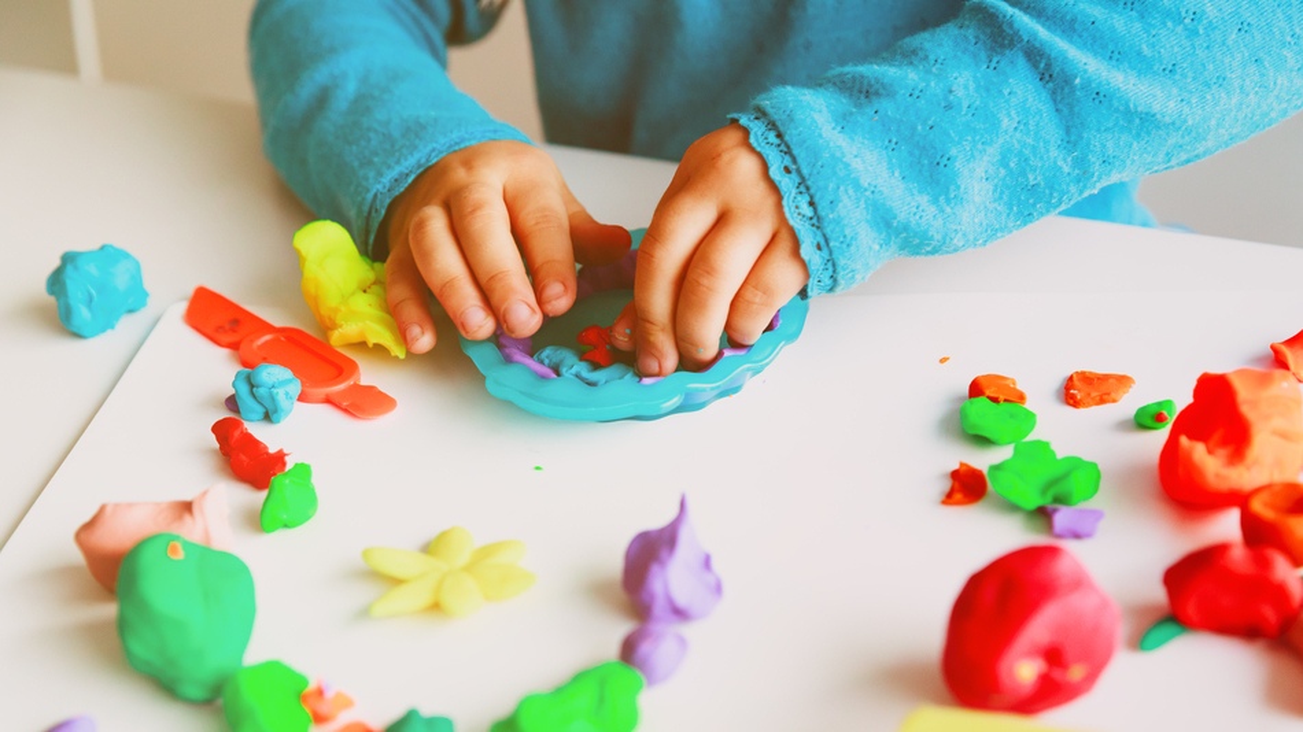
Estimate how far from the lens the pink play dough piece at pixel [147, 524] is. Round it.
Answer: 44cm
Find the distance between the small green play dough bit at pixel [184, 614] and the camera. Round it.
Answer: 41cm
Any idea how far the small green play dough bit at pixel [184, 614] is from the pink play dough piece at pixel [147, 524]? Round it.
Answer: 4cm
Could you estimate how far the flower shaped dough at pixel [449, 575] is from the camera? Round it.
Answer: 44cm
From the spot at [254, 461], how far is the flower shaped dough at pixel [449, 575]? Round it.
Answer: 8cm
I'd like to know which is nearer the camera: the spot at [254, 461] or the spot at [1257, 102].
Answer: The spot at [254, 461]
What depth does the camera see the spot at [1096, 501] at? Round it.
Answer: 47cm
